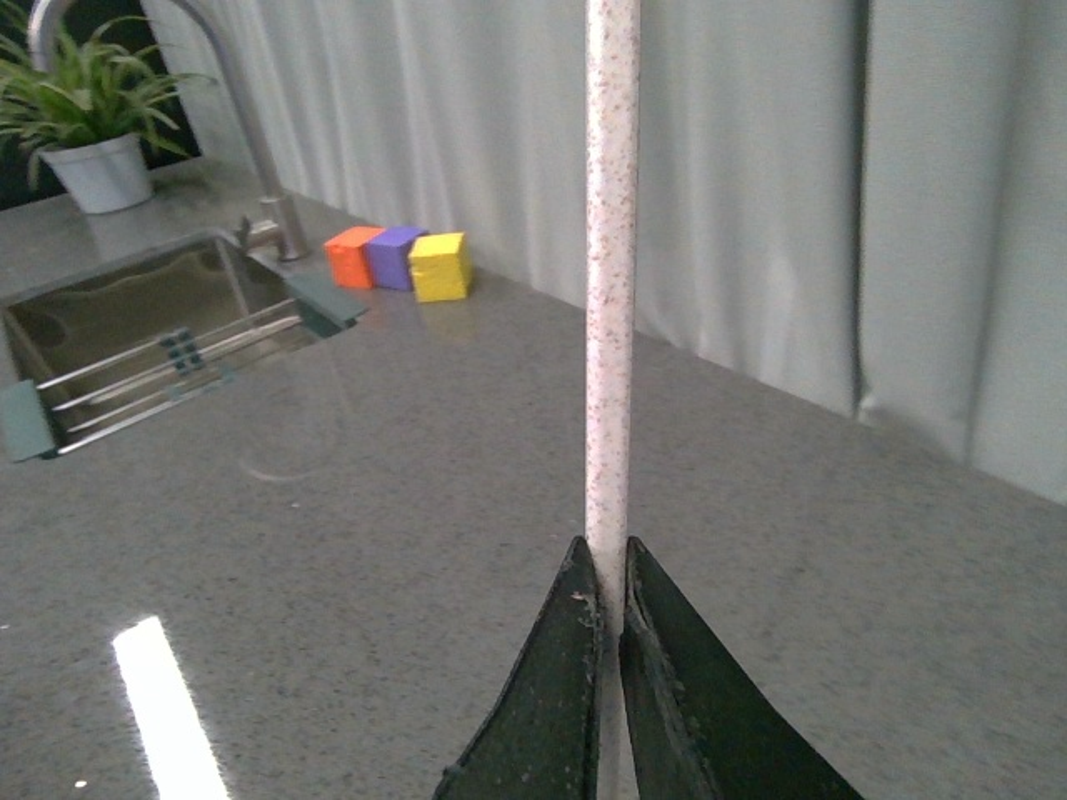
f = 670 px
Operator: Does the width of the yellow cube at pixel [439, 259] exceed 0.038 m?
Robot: Yes
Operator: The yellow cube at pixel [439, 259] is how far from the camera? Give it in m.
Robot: 0.804 m
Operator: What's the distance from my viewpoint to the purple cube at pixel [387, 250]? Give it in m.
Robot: 0.853 m
